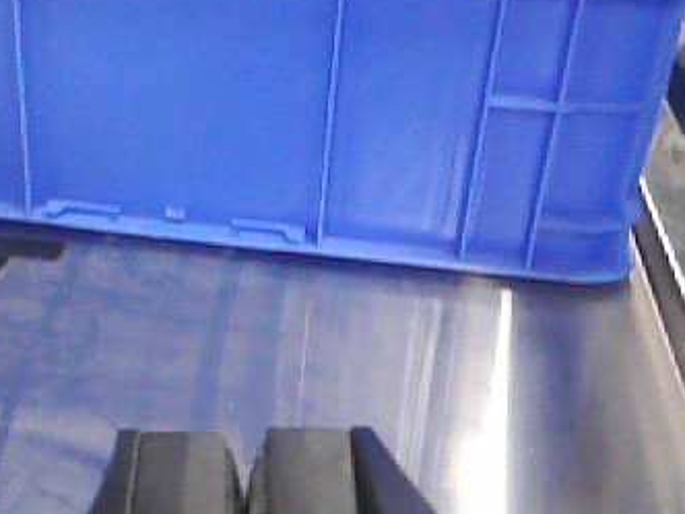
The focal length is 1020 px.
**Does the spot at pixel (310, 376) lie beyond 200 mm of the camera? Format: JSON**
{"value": true}

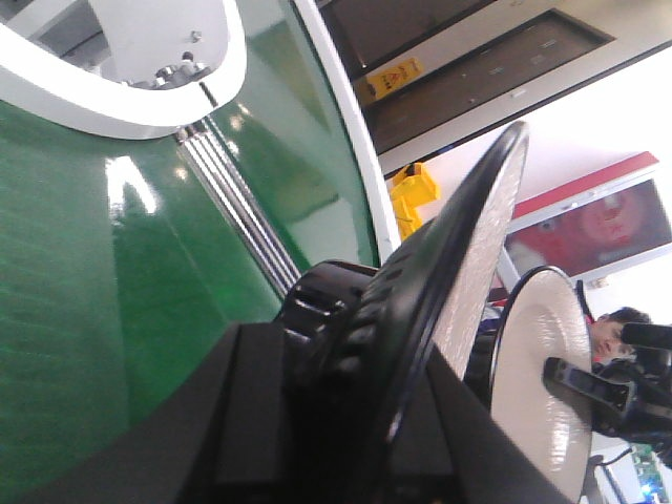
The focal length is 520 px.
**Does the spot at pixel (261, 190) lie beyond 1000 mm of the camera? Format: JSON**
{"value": false}

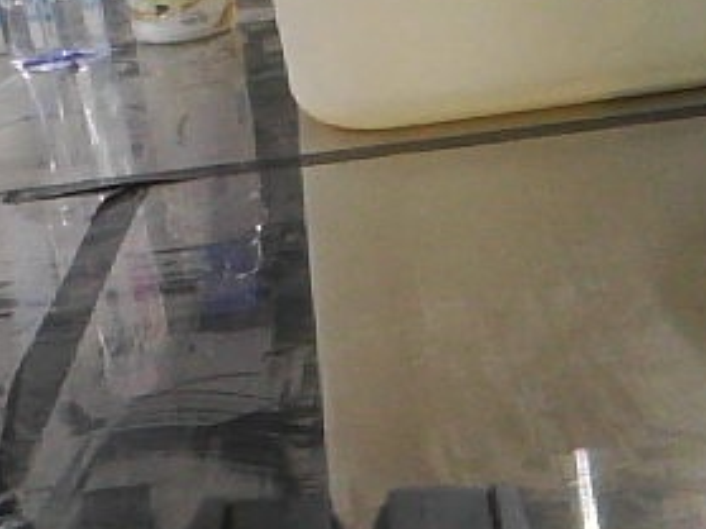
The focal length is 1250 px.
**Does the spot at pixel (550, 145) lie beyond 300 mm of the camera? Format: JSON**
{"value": true}

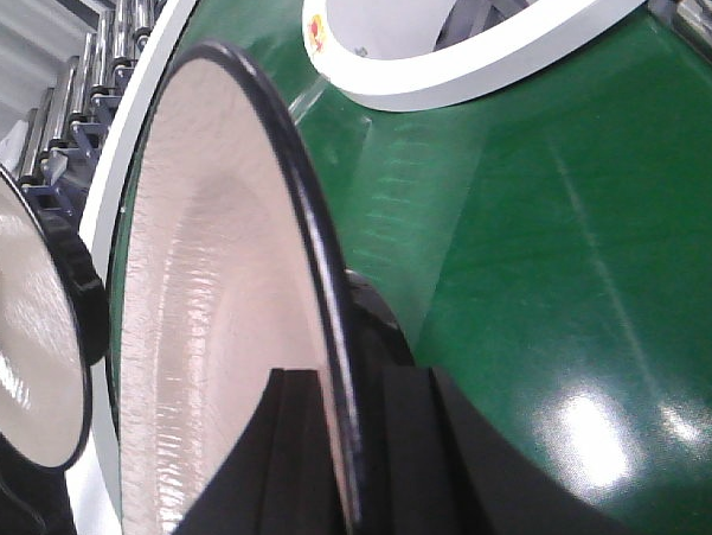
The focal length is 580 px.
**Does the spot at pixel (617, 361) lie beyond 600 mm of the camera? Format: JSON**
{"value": false}

